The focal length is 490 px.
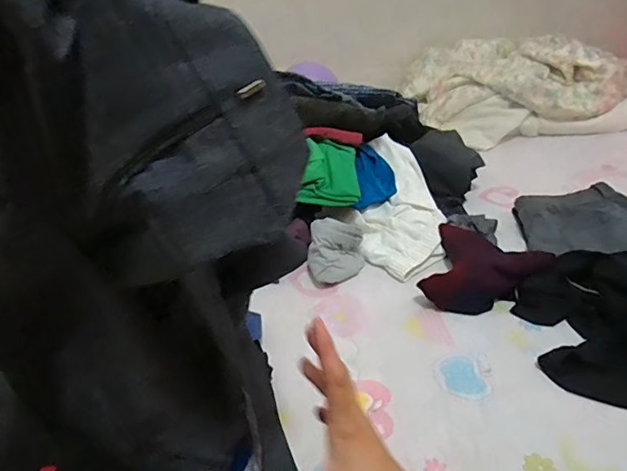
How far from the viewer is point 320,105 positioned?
105.7 centimetres

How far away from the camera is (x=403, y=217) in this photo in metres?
1.00

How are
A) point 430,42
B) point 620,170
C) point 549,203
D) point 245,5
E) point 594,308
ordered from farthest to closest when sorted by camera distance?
point 430,42
point 245,5
point 620,170
point 549,203
point 594,308

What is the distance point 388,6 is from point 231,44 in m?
1.65

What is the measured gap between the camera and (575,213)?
0.96 meters

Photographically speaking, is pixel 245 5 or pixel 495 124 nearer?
pixel 495 124

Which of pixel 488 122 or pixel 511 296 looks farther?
pixel 488 122

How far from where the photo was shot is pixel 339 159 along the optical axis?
1.04 m

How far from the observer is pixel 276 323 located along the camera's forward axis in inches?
32.65

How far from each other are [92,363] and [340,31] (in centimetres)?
161.8

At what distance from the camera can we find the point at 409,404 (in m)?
0.67

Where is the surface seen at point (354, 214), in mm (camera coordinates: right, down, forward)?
(89, -44, 1047)

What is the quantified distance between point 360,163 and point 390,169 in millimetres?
67

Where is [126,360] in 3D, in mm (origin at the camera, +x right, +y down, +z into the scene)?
(-126, 85, 332)

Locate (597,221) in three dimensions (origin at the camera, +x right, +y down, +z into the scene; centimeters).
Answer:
(55.5, -2.8, 92.9)

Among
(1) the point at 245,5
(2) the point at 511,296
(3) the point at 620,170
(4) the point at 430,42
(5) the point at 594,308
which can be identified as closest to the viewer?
(5) the point at 594,308

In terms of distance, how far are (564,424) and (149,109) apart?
0.63 meters

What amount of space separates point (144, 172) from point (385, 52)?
5.624 ft

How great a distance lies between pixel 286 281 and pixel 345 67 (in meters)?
1.12

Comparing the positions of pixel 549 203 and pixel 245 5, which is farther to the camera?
pixel 245 5

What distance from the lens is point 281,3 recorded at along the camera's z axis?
1.62 metres

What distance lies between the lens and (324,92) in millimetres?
1081

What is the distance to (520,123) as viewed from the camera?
1.38 metres
